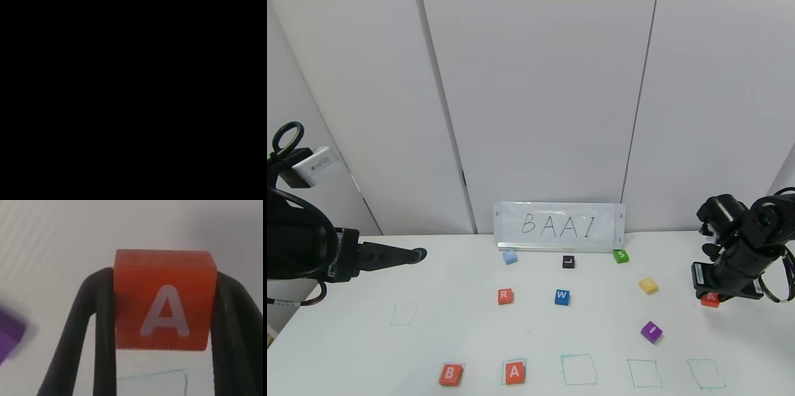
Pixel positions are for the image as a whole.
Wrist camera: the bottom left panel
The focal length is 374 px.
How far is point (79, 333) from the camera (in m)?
0.101
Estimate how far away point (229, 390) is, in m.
0.090
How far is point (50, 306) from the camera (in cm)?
20.2
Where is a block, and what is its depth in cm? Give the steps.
Location: (163, 303)
Opposite edges: (164, 349), (165, 250)
Span in the image = √((165 - 164)² + (349 - 250)²) = 99 px
Real span ≈ 3.2 cm
Depth = focal length · real span / span in the image = 374 · 3.2 / 99 = 12.1 cm
